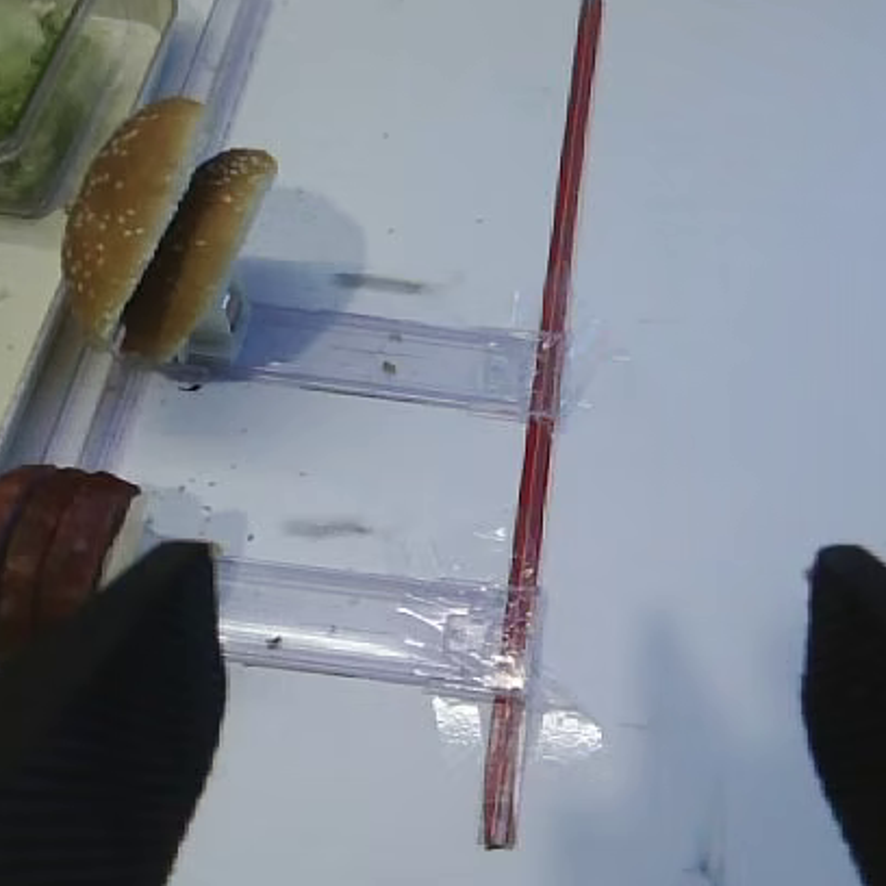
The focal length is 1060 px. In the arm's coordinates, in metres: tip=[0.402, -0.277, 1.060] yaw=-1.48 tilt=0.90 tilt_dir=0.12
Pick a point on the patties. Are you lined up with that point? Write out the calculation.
Patties: at (31, 559)
Where the gripper would land if it went straight down: (528, 834)
Error right in the image ~ -0.150 m
Error up in the image ~ 0.070 m
Image right, in the arm's axes = (cos(yaw), sin(yaw)) = (cos(-1.48), sin(-1.48)) = (0.091, -0.996)
Image up, in the arm's axes = (-sin(yaw), cos(yaw)) = (0.996, 0.091)
Move = error right * image right + error up * image up = -0.150 * (0.091, -0.996) + 0.070 * (0.996, 0.091) = (0.056, 0.156) m
New position = tip + move = (0.402, -0.277) + (0.056, 0.156) = (0.458, -0.121) m
Distance to move = sqrt(0.056**2 + 0.156**2) = 0.166 m
Lined up (within 0.02 m)? 0.166 >= 0.02, so no
